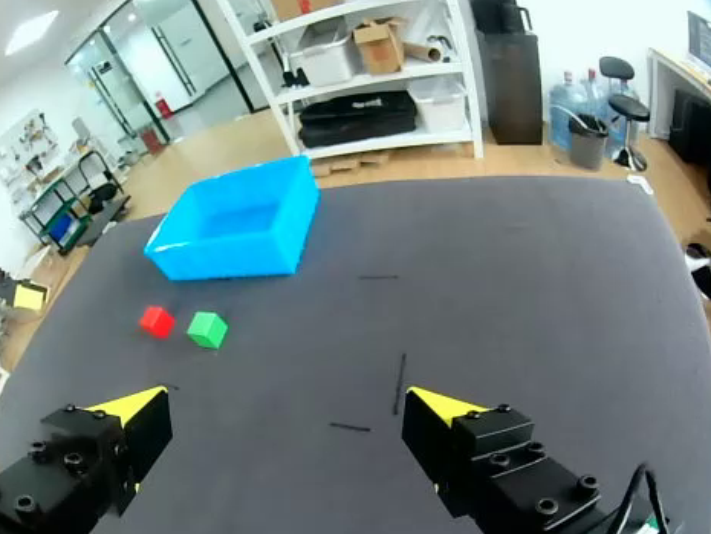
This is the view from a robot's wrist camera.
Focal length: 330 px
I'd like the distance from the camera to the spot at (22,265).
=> 93.5 inches
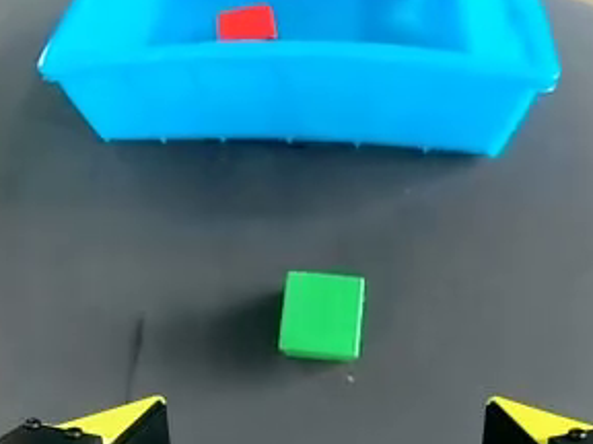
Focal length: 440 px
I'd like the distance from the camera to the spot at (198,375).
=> 7.0 inches
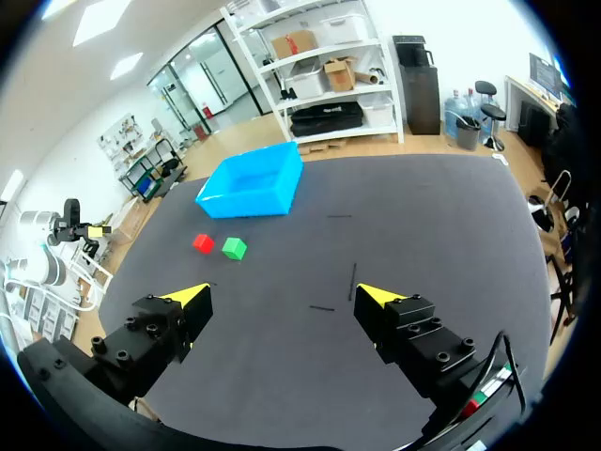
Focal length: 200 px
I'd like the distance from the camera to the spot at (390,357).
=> 2.4 inches
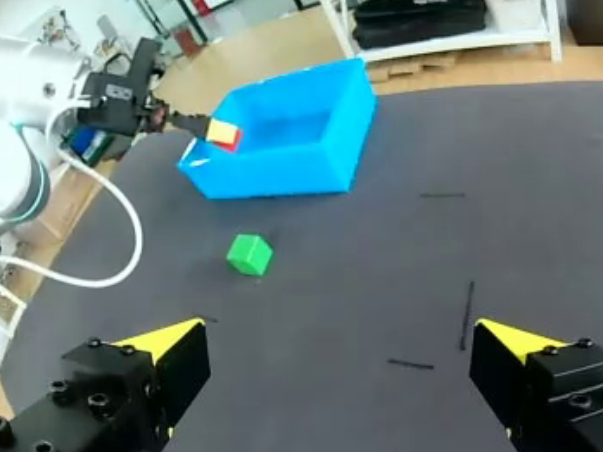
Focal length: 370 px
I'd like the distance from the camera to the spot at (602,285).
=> 7.9 inches
